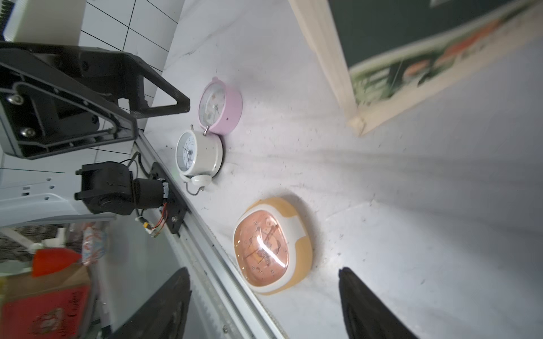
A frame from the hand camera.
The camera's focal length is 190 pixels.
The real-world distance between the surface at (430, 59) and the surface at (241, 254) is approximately ten inches.
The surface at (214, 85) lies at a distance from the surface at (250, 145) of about five inches.
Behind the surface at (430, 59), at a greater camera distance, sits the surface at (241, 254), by four inches.
